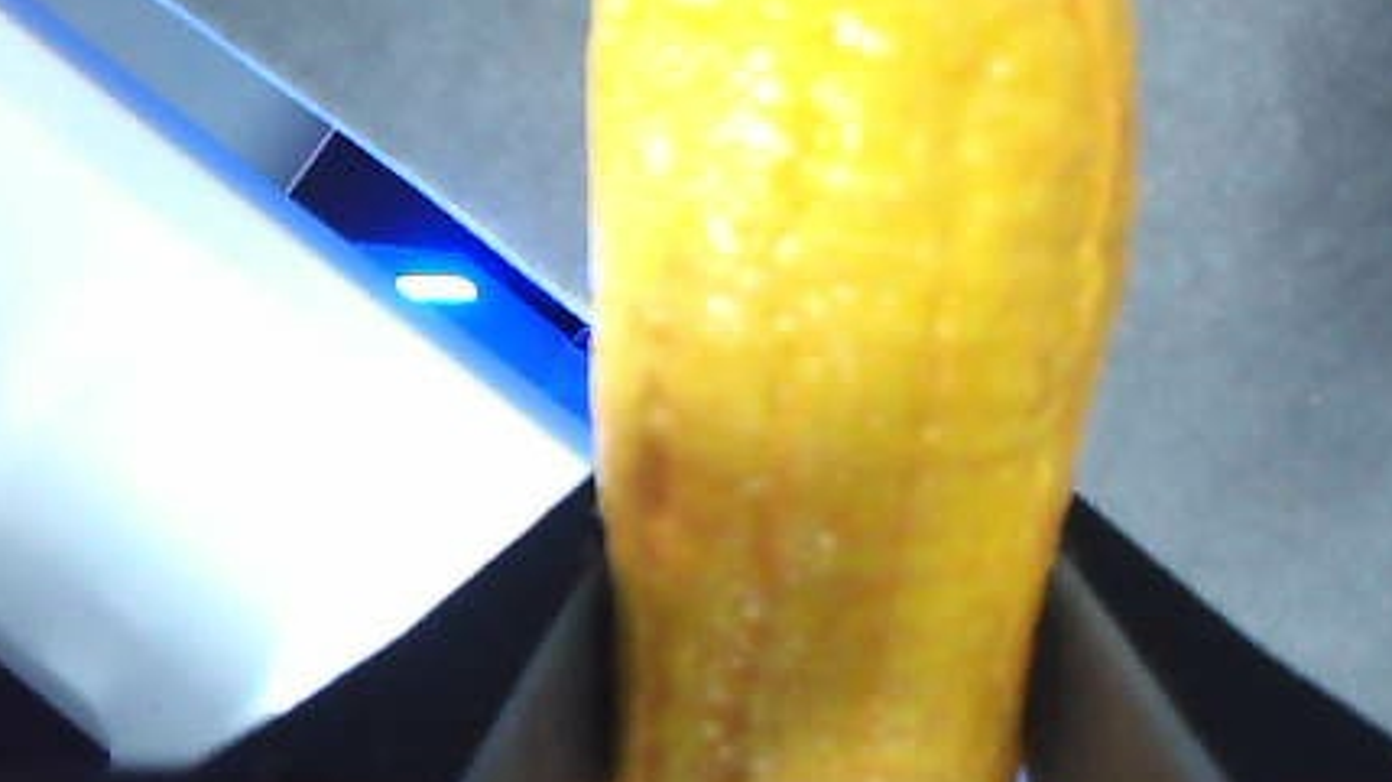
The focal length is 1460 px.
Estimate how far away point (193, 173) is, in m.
0.35
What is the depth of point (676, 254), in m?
0.10
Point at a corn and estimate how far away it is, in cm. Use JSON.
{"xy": [858, 358], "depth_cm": 9.4}
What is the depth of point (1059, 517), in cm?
11.0
